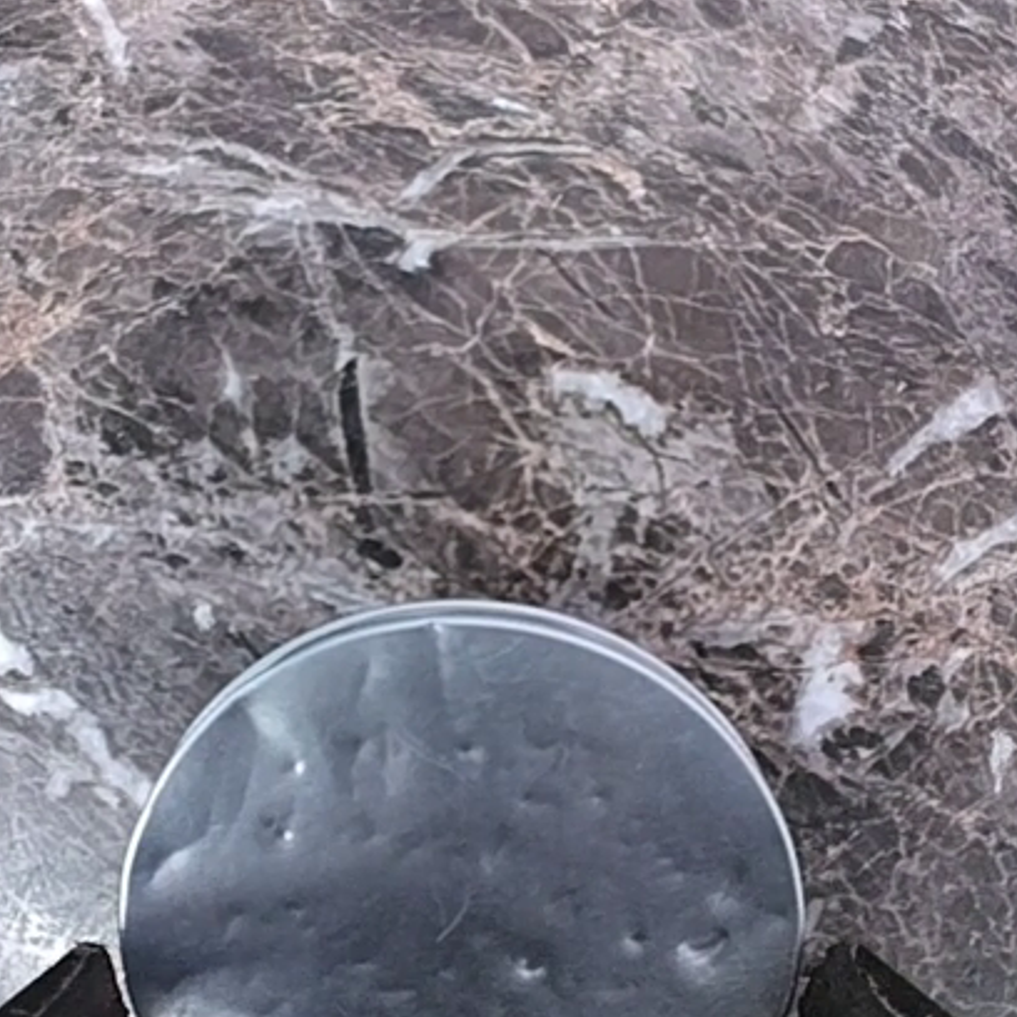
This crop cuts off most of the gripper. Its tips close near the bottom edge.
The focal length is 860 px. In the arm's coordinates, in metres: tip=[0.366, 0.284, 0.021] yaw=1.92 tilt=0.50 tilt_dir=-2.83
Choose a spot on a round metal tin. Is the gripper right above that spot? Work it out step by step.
Round metal tin: pixel (462, 891)
Going straight down, the gripper lands at: (465, 1003)
Gap right in the image: about -0.001 m
Gap up in the image: about 0.016 m
Image right, in the arm's axes = (cos(yaw), sin(yaw)) = (cos(1.92), sin(1.92)) = (-0.342, 0.940)
Image up, in the arm's axes = (-sin(yaw), cos(yaw)) = (-0.940, -0.342)
Move = gap right * image right + gap up * image up = -0.001 * (-0.342, 0.940) + 0.016 * (-0.940, -0.342) = (-0.015, -0.006) m
New position = tip + move = (0.366, 0.284) + (-0.015, -0.006) = (0.351, 0.278) m
Distance to move = sqrt((-0.015)^2 + (-0.006)^2) = 0.016 m
Lined up (within 0.02 m)? 0.016 < 0.02, so yes
